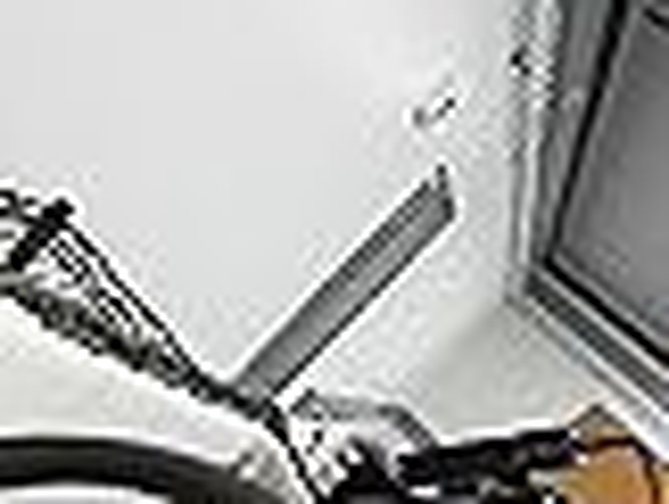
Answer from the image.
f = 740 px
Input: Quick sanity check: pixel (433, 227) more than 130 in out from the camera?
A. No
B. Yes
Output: A.
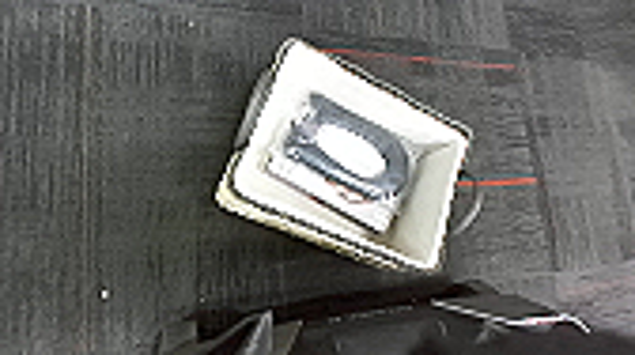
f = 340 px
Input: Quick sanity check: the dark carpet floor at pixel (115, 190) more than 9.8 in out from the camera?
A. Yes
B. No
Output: A.
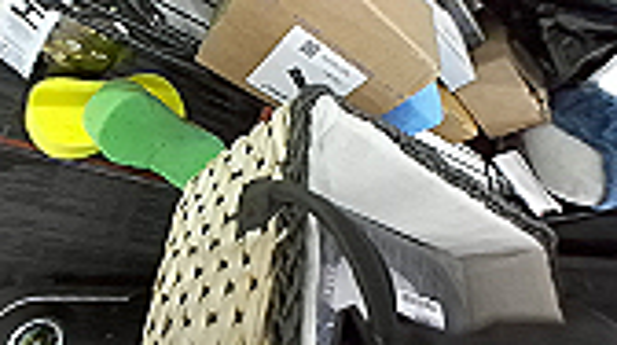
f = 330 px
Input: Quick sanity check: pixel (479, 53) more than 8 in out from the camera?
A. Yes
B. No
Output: A.
